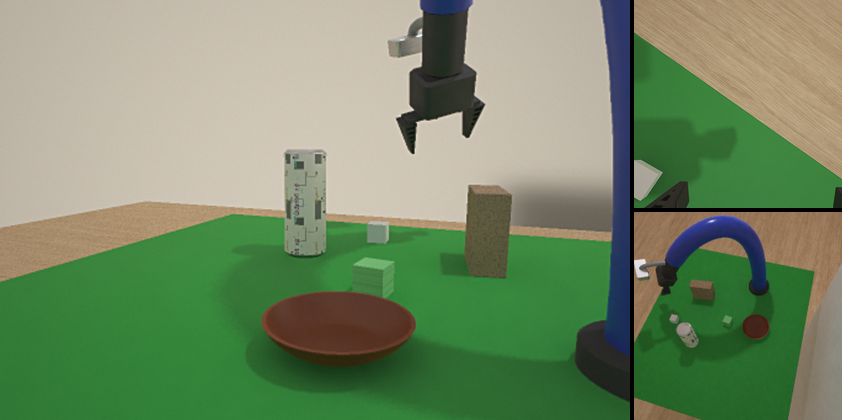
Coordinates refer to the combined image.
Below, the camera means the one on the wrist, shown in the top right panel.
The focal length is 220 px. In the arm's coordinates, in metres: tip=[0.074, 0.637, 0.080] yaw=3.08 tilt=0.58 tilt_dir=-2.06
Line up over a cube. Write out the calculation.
Cube: pixel (638, 179)
Spot straight below the gripper: (729, 174)
Error right in the picture ≈ -0.088 m
Error up in the picture ≈ -0.003 m
Picture right, in the arm's axes = (cos(yaw), sin(yaw)) = (cos(3.08), sin(3.08)) = (-0.998, 0.062)
Picture up, in the arm's axes = (-sin(yaw), cos(yaw)) = (-0.062, -0.998)
Move = error right × picture right + error up × picture up = -0.088 × (-0.998, 0.062) + (-0.003) × (-0.062, -0.998) = (0.088, -0.002) m
Target = tip + move = (0.074, 0.637) + (0.088, -0.002) = (0.162, 0.635) m
Length of the move = √(0.088² + (-0.002)²) = 0.088 m
Lined up before the move (within 0.02 m)? 0.088 ≥ 0.02, so no
